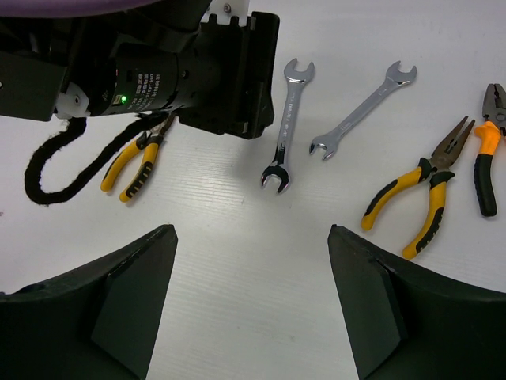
Q: tcp to the yellow pliers near 150,142 along the approach axis, how far
Measure in centimetres. Answer in JSON.
A: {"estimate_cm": 22.3}
Q: Measured only along the gripper's pointing direction, how far away from the fingertips is the wrench near 396,79 (centimetres)? Answer in JSON.
A: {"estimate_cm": 24.4}
Q: How far left/right must the TCP travel to sit in line with the wrench near 396,79 (centimetres)? Answer in JSON. Positive means left.
A: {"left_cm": -16.5}
Q: Which way must you shift to be aligned with the yellow pliers near 150,142: left or right? Answer in JSON.
A: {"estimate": "left"}
